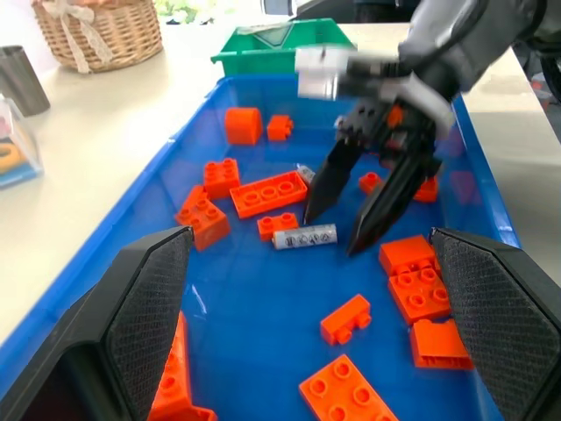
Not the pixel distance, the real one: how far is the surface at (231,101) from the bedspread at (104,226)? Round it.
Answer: I don't see any bedspread in this image.
please estimate depth for the surface at (18,82)
No need to be exact.
Answer: 462 mm
